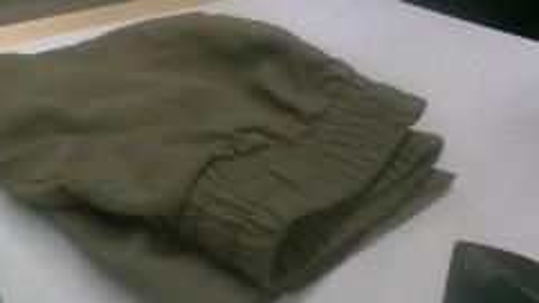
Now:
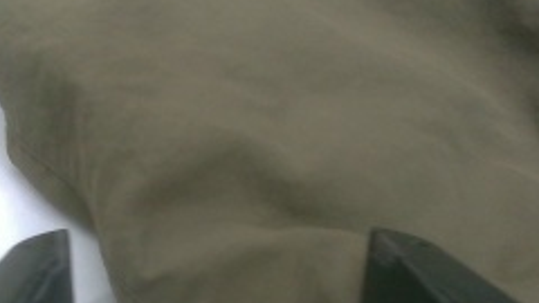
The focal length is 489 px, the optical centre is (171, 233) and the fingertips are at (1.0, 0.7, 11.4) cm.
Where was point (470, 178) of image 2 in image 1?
[193, 116]
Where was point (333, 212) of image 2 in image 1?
[98, 130]
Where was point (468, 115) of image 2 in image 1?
[197, 95]
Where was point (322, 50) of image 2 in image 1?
[104, 79]
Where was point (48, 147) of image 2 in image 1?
out of view
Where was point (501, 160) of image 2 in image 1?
[217, 109]
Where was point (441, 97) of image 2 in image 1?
[179, 89]
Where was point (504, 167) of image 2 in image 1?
[217, 111]
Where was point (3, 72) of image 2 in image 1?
out of view
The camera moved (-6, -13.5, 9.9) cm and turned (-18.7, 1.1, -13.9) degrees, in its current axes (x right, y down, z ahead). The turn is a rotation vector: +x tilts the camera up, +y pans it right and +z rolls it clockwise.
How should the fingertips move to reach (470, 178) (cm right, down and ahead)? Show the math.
In image 1: (193, 116)
Lens distortion: small
Without the rotation = (193, 116) rotated by (18.7, -1.1, 13.9) degrees = (239, -63)
Disparity in y = -63 - 178 = -241 px
Pixels from centre = -63 - 233 = -296 px
Depth = (focal length * move down - pixels from centre * move ahead) / disparity = (489 * (-13.5) - (-296) * 9.9) / (-241) = (-6601.5 - (-2930.4)) / (-241) = -3671.1 / (-241) = 15.2 cm
Right of the camera = (x - centre x) * depth / focal length = (470 - 171) * 15.2 / 489 = 9.3 cm
Down from the camera = (y - centre y) * depth / focal length = (178 - 233) * 15.2 / 489 = -1.7 cm
Offset = (right, down, depth) - fingertips = (9.3, -1.7, 15.2) - (1.0, 0.7, 11.4) = (8.3, -2.4, 3.8) cm
Between the fingers? no
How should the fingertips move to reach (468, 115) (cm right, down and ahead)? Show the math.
In image 1: (197, 95)
Lens distortion: small
Without the rotation = (197, 95) rotated by (18.7, -1.1, 13.9) degrees = (250, -89)
Disparity in x = 250 - 468 = -218 px
Pixels from centre = 250 - 171 = 79 px
Depth = (focal length * move right - pixels from centre * move ahead) / disparity = (489 * (-6) - 79 * 9.9) / (-218) = (-2934 - 782.1) / (-218) = -3716.1 / (-218) = 17.0 cm
Right of the camera = (x - centre x) * depth / focal length = (468 - 171) * 17.0 / 489 = 10.3 cm
Down from the camera = (y - centre y) * depth / focal length = (115 - 233) * 17.0 / 489 = -4.1 cm
Offset = (right, down, depth) - fingertips = (10.3, -4.1, 17.0) - (1.0, 0.7, 11.4) = (9.3, -4.8, 5.6) cm
Between the fingers? no
